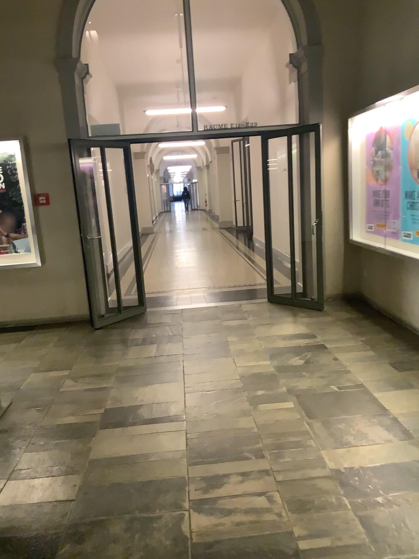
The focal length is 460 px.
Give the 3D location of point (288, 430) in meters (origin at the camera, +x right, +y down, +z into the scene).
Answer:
(0.50, 0.98, 2.90)

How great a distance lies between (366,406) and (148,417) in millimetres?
1482

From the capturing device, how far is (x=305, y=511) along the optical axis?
7.15 ft

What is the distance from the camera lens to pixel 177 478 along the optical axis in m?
2.50

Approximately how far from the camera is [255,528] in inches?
82.5

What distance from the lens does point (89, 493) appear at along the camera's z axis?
242 centimetres

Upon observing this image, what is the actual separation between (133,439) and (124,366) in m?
1.26

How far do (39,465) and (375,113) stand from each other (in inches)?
165

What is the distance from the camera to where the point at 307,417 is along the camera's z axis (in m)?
3.05

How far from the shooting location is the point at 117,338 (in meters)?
4.91

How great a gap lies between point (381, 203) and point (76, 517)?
4001mm

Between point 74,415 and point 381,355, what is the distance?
2.55 metres

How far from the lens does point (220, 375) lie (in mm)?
3816

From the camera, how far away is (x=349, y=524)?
2.08 metres

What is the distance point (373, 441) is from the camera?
2711 millimetres

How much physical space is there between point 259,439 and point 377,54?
386 cm

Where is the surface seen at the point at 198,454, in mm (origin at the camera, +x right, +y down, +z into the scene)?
(-58, 1053, 2703)

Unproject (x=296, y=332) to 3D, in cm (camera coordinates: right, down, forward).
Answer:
(91, 60, 479)
